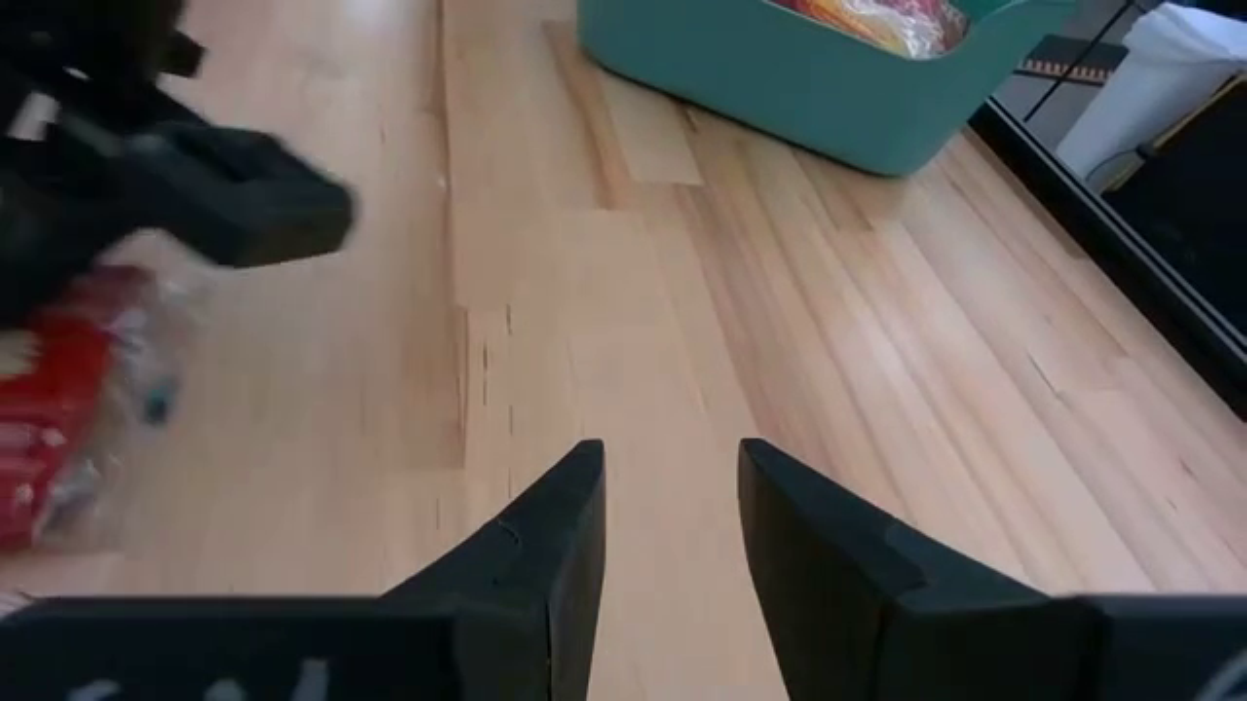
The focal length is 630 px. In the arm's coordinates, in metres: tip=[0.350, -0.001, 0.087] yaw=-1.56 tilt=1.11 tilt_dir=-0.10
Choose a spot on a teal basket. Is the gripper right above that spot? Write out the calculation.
Teal basket: at (871, 106)
Spot straight below the gripper: (582, 641)
Error right in the picture ≈ 0.141 m
Error up in the picture ≈ 0.276 m
Picture right, in the arm's axes = (cos(yaw), sin(yaw)) = (cos(-1.56), sin(-1.56)) = (0.011, -1.000)
Picture up, in the arm's axes = (-sin(yaw), cos(yaw)) = (1.000, 0.011)
Move = error right * picture right + error up * picture up = 0.141 * (0.011, -1.000) + 0.276 * (1.000, 0.011) = (0.278, -0.138) m
Target = tip + move = (0.350, -0.001) + (0.278, -0.138) = (0.628, -0.139) m
Length of the move = sqrt(0.278^2 + (-0.138)^2) = 0.310 m
Lined up (within 0.02 m)? 0.310 >= 0.02, so no
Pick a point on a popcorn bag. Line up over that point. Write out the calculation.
Popcorn bag: at (88, 368)
Spot straight below the gripper: (582, 641)
Error right in the picture ≈ -0.151 m
Error up in the picture ≈ 0.059 m
Picture right, in the arm's axes = (cos(yaw), sin(yaw)) = (cos(-1.56), sin(-1.56)) = (0.011, -1.000)
Picture up, in the arm's axes = (-sin(yaw), cos(yaw)) = (1.000, 0.011)
Move = error right * picture right + error up * picture up = -0.151 * (0.011, -1.000) + 0.059 * (1.000, 0.011) = (0.057, 0.152) m
Target = tip + move = (0.350, -0.001) + (0.057, 0.152) = (0.407, 0.151) m
Length of the move = sqrt(0.057^2 + 0.152^2) = 0.162 m
Lined up before moving (within 0.02 m)? 0.162 >= 0.02, so no
